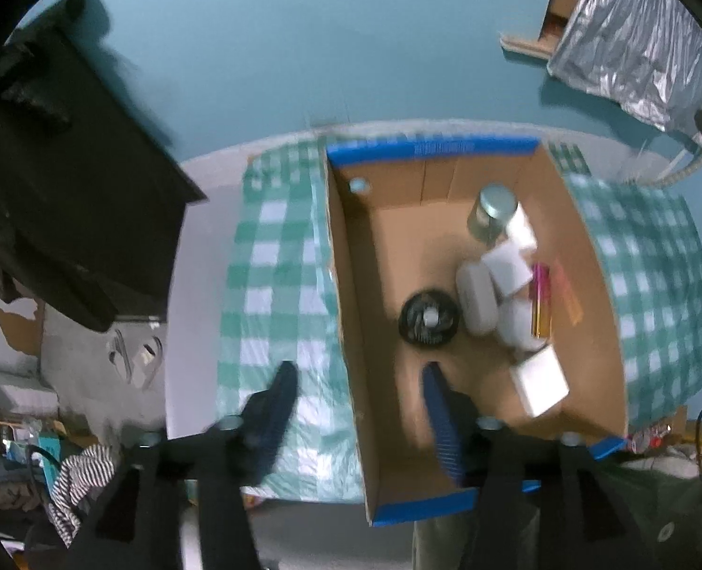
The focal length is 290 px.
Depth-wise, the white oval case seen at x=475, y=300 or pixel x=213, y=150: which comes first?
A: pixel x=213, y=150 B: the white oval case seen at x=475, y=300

B

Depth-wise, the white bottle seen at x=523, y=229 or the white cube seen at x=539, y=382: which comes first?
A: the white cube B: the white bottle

A

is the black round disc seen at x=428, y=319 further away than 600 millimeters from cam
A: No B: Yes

A

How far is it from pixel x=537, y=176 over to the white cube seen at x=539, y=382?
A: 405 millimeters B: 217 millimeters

B

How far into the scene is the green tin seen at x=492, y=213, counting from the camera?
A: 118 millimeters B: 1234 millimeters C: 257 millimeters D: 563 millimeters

C

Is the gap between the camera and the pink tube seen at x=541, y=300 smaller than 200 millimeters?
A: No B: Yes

A

